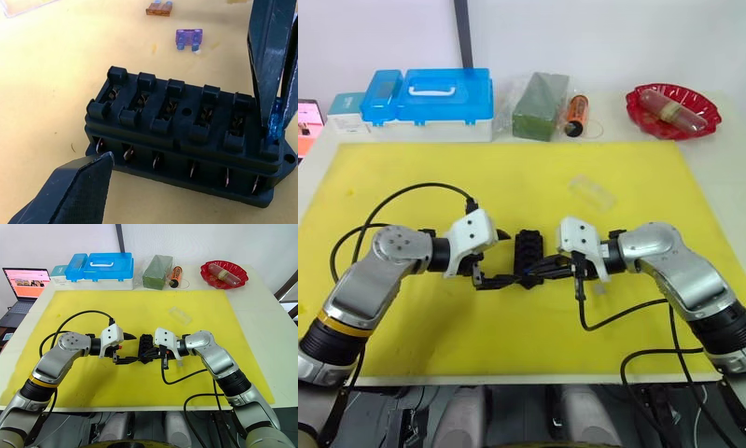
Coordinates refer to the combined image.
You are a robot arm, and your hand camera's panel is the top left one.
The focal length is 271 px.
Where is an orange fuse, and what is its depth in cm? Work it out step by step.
Location: (158, 7)
Opposite edges: (148, 7), (171, 9)
Apparent span = sqrt((171 - 148)^2 + (9 - 7)^2) = 23 px
Real span: about 2.0 cm
Distance = focal length * real span / apparent span = 271 * 2.0 / 23 = 23.6 cm
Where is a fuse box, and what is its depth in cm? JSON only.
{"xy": [185, 136], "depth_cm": 12.3}
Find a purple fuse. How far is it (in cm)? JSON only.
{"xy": [190, 39], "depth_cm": 19.7}
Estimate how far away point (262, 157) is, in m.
0.113
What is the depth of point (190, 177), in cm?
13.5
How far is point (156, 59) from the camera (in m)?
0.196
